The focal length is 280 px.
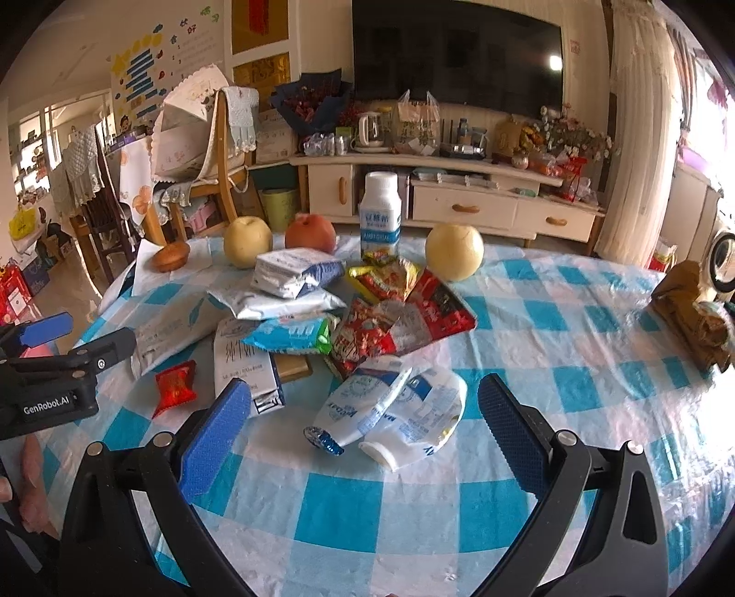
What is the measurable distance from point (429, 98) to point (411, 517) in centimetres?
150.7

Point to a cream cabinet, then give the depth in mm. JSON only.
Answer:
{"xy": [442, 202], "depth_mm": 1332}

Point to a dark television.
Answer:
(456, 55)

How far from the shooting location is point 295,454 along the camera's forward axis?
19.3cm

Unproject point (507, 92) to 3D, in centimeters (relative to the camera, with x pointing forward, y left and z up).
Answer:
(110.9, -81.2, 117.3)

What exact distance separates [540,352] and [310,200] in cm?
142.1

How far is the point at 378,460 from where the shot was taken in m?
0.180

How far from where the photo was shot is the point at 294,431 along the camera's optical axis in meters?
0.210

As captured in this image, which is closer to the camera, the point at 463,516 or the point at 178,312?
the point at 463,516

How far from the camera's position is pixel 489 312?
0.320 m

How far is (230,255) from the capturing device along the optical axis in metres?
0.393

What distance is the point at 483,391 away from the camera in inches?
4.15

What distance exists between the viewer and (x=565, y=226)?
124.8cm

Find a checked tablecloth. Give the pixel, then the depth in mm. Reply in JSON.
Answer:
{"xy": [528, 322], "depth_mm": 301}

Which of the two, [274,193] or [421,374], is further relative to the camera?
[274,193]

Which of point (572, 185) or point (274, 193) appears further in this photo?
point (274, 193)

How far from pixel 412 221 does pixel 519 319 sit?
1.192 meters

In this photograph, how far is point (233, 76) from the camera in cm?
126.7

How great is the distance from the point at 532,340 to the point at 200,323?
39.0 cm

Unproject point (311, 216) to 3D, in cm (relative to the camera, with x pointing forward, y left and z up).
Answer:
(40.5, 7.7, 12.5)

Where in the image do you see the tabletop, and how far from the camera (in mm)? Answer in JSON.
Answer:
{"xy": [551, 368], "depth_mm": 244}
